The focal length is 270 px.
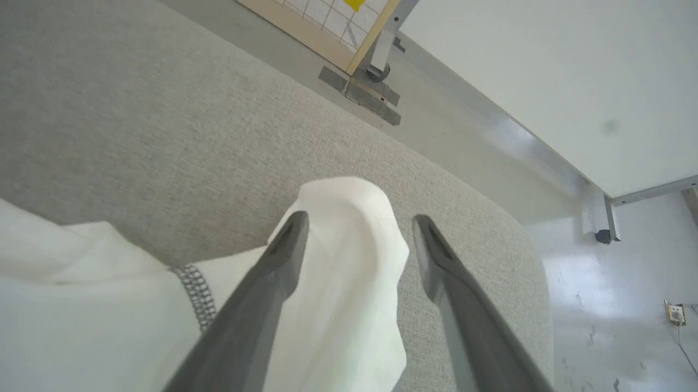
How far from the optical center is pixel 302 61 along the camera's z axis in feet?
2.216

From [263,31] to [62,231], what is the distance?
0.691 m

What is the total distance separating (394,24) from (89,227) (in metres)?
0.784

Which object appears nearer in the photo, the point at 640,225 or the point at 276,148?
the point at 276,148

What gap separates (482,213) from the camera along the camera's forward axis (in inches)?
10.73

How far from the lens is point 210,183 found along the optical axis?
0.492 feet

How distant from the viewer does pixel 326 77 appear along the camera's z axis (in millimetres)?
694

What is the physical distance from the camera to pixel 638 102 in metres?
0.695

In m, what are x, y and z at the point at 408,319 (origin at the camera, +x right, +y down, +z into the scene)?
(0.041, 0.085, 0.181)

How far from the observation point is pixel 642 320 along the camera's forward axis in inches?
39.41

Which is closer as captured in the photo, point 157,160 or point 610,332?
point 157,160

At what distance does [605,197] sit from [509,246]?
3.772 ft

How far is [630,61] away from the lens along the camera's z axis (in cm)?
62.0

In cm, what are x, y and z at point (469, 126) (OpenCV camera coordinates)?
(41.4, -23.4, 91.5)

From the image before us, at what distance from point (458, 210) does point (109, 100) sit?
0.264 m

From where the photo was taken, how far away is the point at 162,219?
5.25 inches

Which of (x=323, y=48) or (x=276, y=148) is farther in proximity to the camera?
(x=323, y=48)

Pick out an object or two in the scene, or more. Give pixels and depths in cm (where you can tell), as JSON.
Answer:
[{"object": "shiny floor", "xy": [611, 305], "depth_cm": 94.0}, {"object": "garment", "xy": [354, 261]}, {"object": "white table", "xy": [545, 81], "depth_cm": 73.6}]
